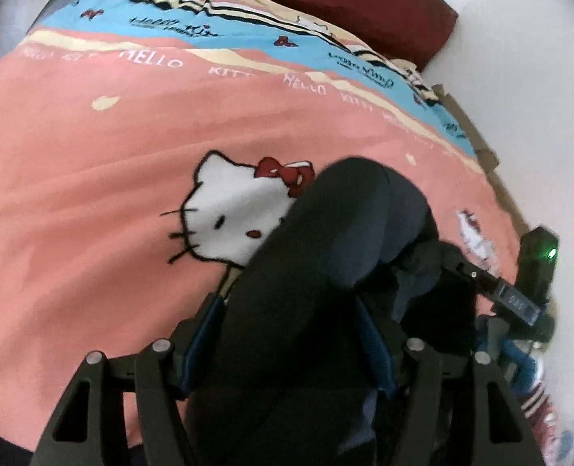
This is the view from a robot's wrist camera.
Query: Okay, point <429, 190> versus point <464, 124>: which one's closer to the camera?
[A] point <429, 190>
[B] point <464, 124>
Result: [A] point <429, 190>
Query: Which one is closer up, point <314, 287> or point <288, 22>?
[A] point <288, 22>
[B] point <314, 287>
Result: [B] point <314, 287>
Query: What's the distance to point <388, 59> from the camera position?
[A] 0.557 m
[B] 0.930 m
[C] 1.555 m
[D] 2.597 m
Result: [B] 0.930 m
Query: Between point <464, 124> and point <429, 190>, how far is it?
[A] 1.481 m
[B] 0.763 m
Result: [B] 0.763 m
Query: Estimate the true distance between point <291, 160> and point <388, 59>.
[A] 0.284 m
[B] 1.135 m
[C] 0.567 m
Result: [B] 1.135 m
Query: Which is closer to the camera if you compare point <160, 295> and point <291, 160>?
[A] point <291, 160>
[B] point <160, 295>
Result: [B] point <160, 295>
